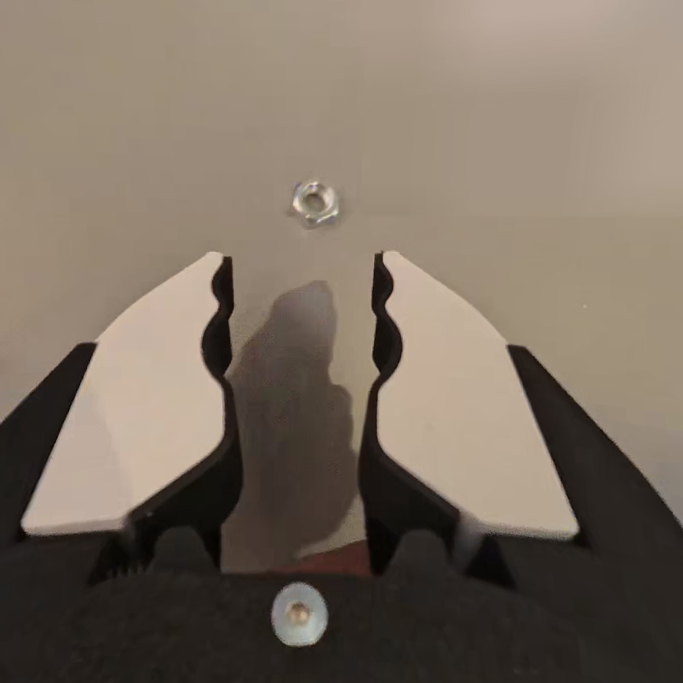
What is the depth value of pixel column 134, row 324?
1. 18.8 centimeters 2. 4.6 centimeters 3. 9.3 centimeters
3
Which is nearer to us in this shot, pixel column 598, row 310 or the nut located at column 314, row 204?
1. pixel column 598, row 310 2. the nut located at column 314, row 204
2
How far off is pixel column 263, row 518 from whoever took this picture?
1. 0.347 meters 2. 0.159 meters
2
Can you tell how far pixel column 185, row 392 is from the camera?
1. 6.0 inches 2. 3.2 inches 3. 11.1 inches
2
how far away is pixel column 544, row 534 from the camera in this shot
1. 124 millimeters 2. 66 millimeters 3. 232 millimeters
2
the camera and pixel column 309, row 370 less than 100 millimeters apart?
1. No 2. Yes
1
